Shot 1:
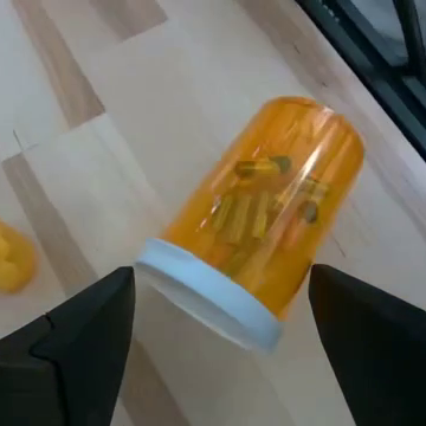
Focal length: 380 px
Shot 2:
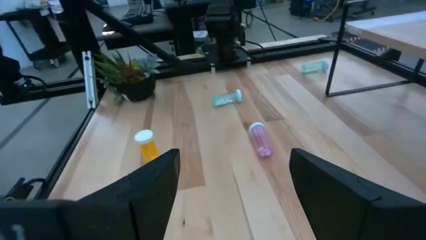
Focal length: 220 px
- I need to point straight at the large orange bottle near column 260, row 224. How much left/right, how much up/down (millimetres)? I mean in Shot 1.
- right 9 mm, then up 19 mm
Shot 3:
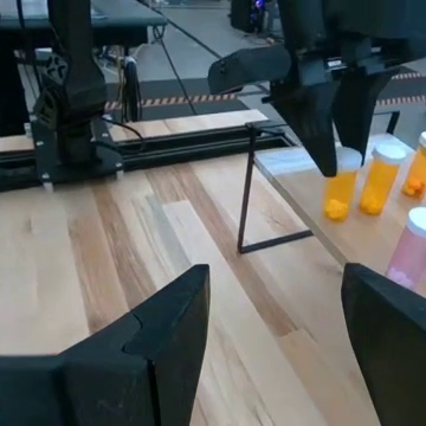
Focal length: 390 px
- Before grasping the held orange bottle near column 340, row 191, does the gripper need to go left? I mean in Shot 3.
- no
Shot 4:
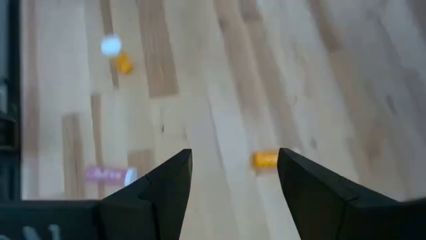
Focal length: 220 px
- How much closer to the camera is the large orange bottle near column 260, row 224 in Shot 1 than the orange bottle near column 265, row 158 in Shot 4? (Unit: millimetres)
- 206 mm
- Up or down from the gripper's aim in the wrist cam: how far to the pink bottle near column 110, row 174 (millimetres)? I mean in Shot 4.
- down 122 mm
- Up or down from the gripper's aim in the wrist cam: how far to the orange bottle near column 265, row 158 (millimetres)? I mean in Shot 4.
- down 102 mm
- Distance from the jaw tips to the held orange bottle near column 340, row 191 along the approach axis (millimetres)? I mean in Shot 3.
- 212 mm
